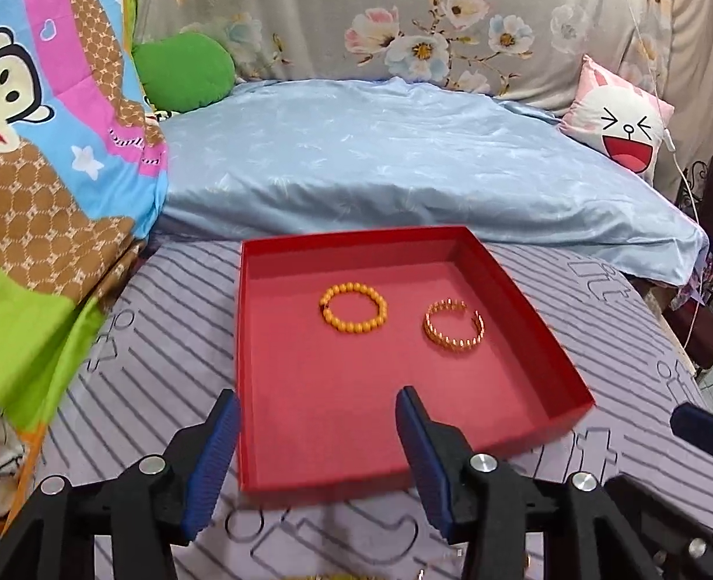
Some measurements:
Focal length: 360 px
Question: Depth estimate for the surface at [230, 330], please. Measure in centimeters. No need to be exact.
Answer: Approximately 31 centimetres

Question: Need depth of the surface at [420, 260] from the camera. Measure in centimeters. No need to be exact.
Answer: Approximately 39 centimetres

Question: How far does the camera sit from the surface at [143, 207] (centimeters)? No need to be exact.
Answer: Approximately 40 centimetres

Question: What depth would a depth sensor at the camera report for the surface at [95, 162] (centimeters)? No need to be exact.
Answer: Approximately 38 centimetres

Question: Measure the straight-line distance from the surface at [590, 500] to the surface at [143, 207]. Measure in centimeters. No need to be exact.
Answer: Approximately 51 centimetres

Question: Is it more than 70 centimetres from the camera to the surface at [334, 210]?
Answer: No

Question: Measure how far the surface at [95, 162] and the surface at [334, 210] are from each other. Measure in centimeters. No need to be exact.
Answer: Approximately 36 centimetres

